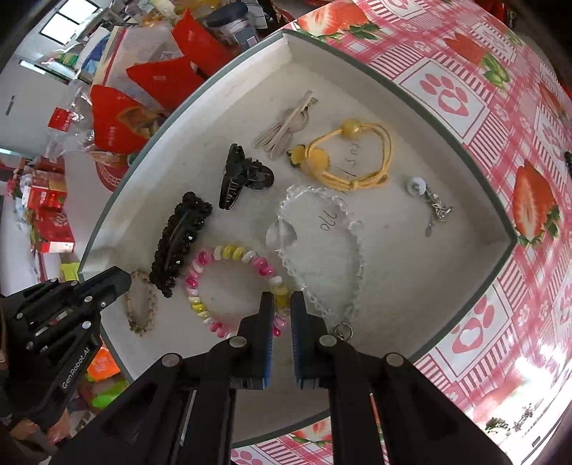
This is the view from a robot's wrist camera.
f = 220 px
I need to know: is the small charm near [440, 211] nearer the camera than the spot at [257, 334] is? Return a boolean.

false

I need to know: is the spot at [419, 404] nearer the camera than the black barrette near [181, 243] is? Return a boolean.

true

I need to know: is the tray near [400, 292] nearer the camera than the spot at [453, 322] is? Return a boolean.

false

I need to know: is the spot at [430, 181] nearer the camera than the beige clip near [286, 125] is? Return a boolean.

true

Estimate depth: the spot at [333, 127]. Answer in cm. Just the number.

12.3

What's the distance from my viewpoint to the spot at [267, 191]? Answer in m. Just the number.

0.132

